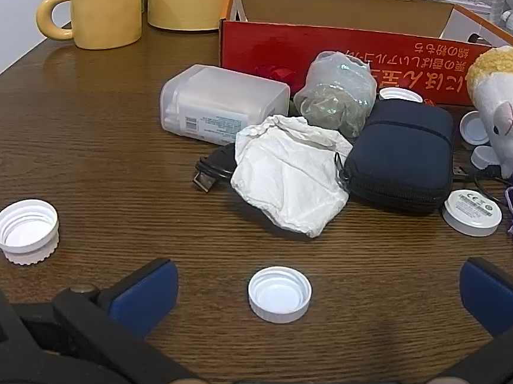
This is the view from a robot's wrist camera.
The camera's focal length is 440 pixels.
Width-wise, the small white cap seen at x=281, y=293 comes in at 3 centimeters.
Between the cardboard box seen at x=412, y=44 and the small white cap seen at x=281, y=293, the distance is 28 centimeters.
Comparing the cardboard box seen at x=412, y=44 and the yellow mug seen at x=106, y=6, the more distant object is the yellow mug.
The small white cap seen at x=281, y=293 sits 20 centimeters from the camera.
